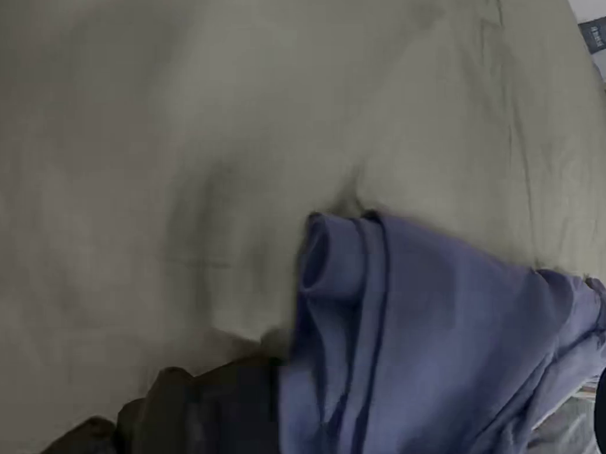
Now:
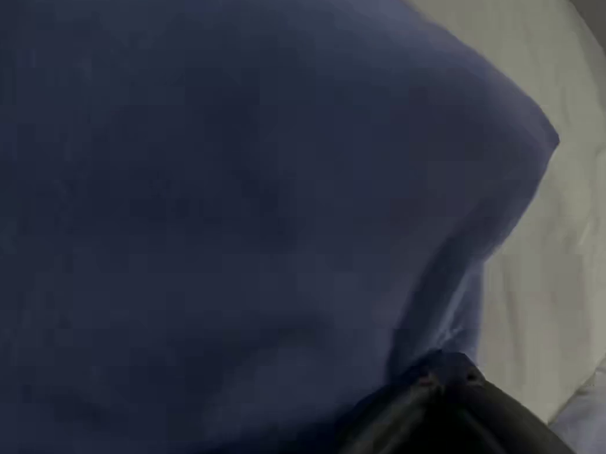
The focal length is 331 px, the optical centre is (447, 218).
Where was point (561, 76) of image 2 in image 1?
[598, 196]
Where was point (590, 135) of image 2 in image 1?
[604, 237]
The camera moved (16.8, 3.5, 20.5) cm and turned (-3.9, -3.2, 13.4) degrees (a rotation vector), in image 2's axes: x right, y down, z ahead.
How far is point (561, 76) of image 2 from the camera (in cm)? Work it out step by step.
Match in image 1: (598, 196)
Lens distortion: too large to triangulate
Estimated depth ≈ 42.5 cm
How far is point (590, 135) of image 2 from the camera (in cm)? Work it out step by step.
Match in image 1: (604, 237)
Lens distortion: too large to triangulate
Estimated depth ≈ 46.7 cm
